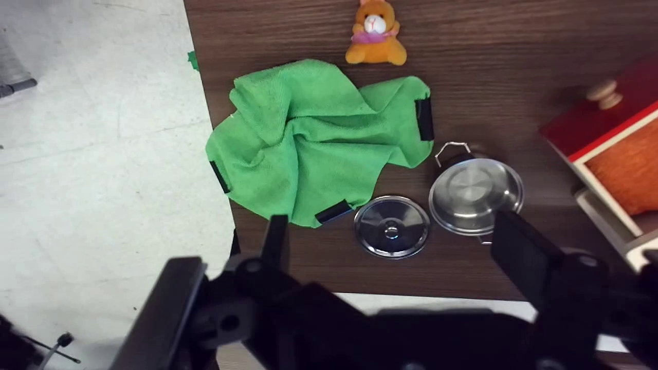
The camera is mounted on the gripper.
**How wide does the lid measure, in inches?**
3.8 in

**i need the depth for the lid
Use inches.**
19.0 in

